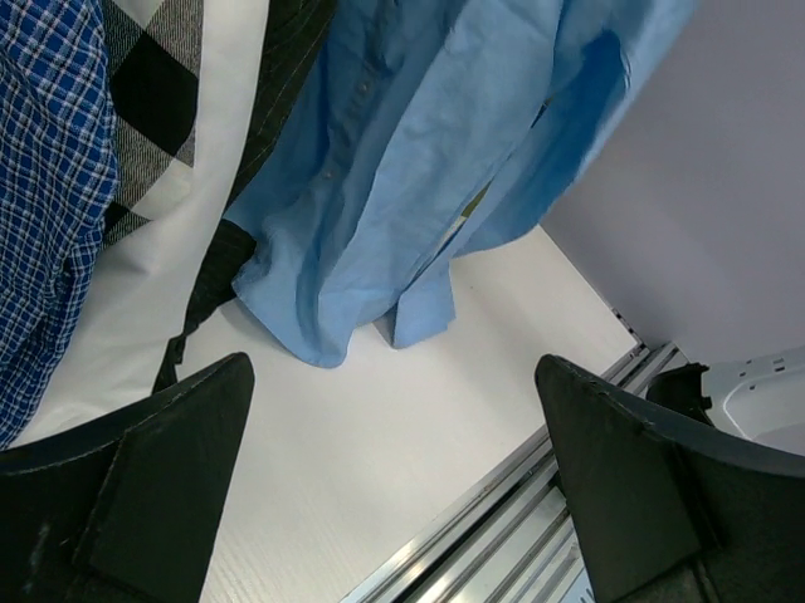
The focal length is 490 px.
* **the blue check shirt at pixel (x=57, y=118) offset left or right of the gripper:** 11 centimetres to the left
* **forward distance from the gripper tips along the gripper's axis to the blue check shirt at pixel (x=57, y=118):** 7 centimetres
